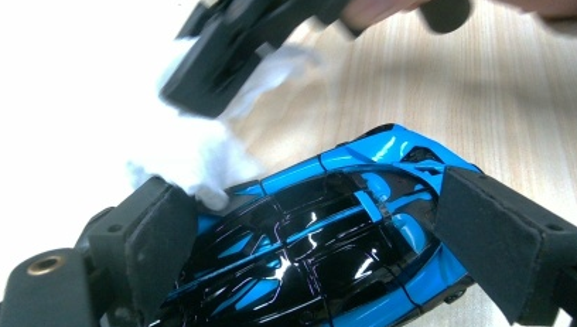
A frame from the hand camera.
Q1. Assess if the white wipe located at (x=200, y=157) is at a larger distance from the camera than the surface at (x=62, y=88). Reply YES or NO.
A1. NO

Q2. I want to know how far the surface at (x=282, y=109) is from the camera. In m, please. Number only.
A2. 0.167

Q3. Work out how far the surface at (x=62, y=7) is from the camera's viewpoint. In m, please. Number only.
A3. 0.218

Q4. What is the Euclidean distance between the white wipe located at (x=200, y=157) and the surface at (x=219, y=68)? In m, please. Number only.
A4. 0.040

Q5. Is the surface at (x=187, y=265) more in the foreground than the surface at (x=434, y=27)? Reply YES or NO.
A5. YES

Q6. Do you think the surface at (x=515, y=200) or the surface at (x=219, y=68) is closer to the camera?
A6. surface at (x=515, y=200)

